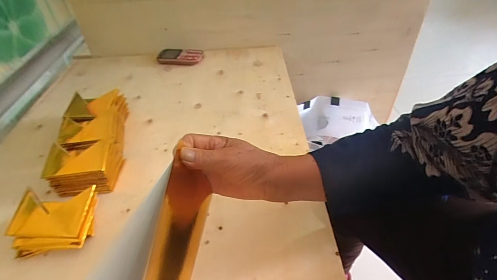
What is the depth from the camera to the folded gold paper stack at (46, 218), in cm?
41.6
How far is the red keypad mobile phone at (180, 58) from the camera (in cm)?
82.0
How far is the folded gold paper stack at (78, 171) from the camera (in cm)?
49.2
